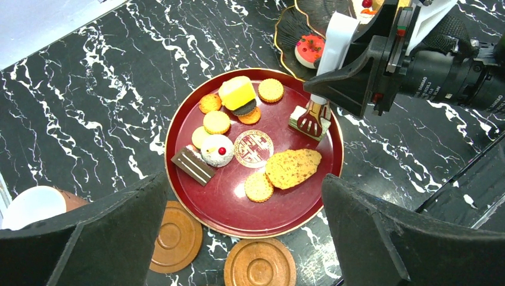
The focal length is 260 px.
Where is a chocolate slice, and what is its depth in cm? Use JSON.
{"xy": [186, 161], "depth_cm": 41.6}
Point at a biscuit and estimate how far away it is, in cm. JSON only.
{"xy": [258, 187], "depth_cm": 42.2}
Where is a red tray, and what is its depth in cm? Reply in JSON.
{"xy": [218, 204], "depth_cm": 42.8}
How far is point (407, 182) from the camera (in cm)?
43.2
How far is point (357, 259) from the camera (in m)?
0.101
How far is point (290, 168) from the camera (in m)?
0.419
